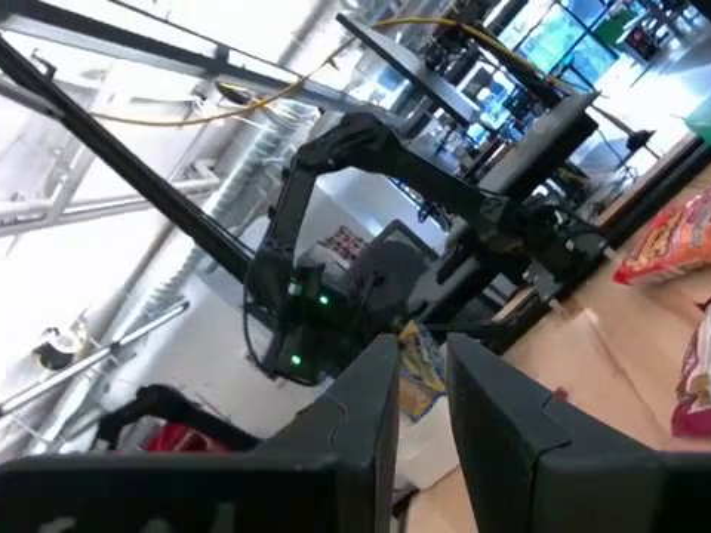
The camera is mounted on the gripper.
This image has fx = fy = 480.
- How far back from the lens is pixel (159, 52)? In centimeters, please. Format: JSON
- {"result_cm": 252.7}
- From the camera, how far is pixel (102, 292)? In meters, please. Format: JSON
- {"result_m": 4.749}
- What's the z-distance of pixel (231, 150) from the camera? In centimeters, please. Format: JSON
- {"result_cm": 459.4}
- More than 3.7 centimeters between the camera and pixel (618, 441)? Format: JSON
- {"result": true}
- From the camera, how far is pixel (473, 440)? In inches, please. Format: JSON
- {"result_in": 3.3}
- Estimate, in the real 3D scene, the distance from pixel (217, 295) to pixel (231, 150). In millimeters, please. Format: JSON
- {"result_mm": 1648}
